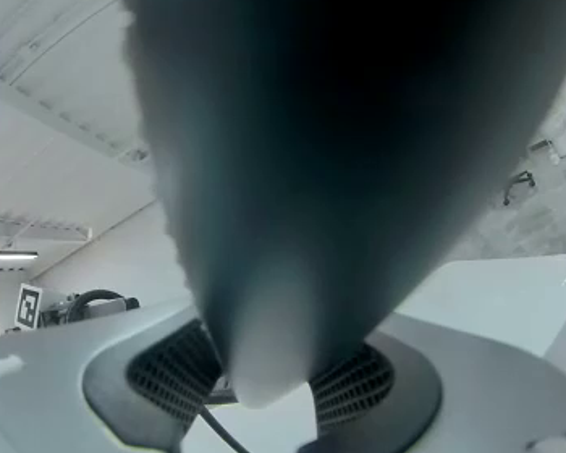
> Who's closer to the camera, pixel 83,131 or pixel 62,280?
pixel 83,131
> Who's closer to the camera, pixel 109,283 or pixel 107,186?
pixel 107,186
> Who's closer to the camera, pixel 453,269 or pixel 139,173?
pixel 453,269
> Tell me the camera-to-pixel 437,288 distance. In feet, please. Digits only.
3.6
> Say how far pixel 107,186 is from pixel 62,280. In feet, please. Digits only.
8.3
